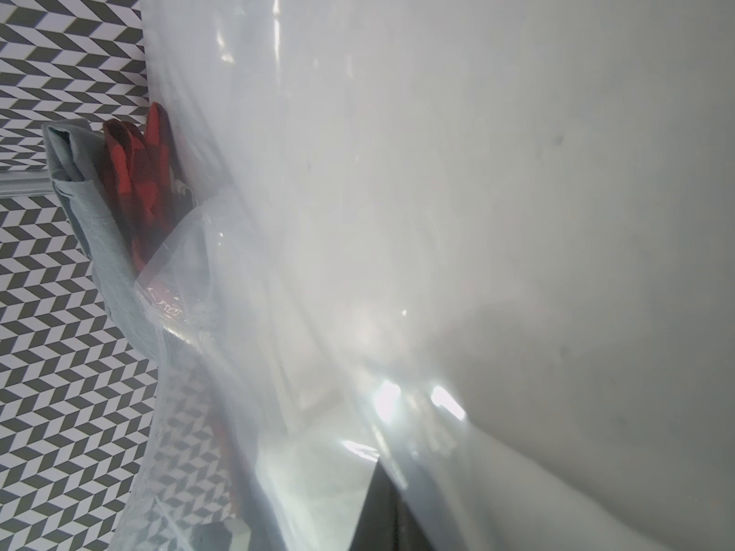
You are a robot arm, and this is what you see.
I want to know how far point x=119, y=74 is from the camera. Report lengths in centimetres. Depth: 32.8 cm.
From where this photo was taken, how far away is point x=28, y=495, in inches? Estimated at 20.9 in.
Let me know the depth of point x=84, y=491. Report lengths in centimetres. 58.4 cm or so.
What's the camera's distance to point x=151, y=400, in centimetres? Maybe 65.9 cm.
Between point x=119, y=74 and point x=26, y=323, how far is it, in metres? Approximately 0.499 m.
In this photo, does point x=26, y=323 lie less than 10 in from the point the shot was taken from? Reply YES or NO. NO.
